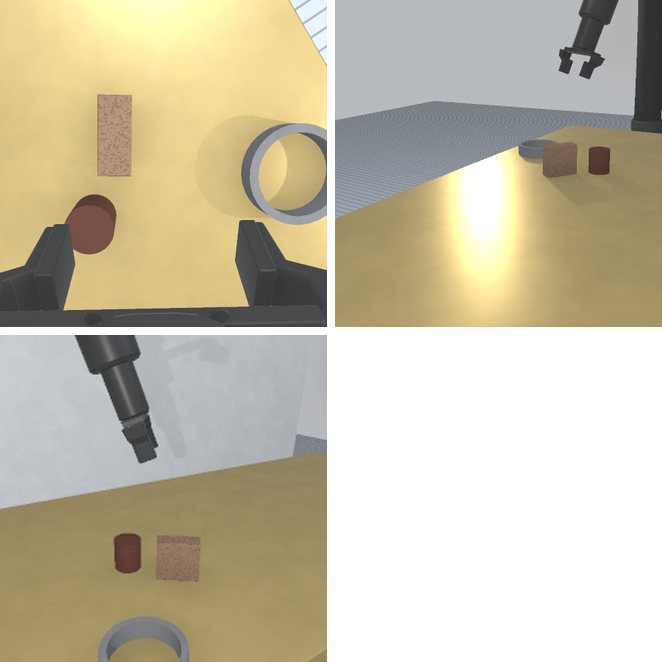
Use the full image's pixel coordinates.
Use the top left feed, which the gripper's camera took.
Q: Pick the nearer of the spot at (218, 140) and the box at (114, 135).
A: The box at (114, 135) is closer.
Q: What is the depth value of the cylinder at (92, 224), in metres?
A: 0.285 metres.
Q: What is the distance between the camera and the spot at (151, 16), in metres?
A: 0.319 metres, roughly.
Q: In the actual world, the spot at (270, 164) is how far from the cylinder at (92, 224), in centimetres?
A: It's about 17.7 centimetres.
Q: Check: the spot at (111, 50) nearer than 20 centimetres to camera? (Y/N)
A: N
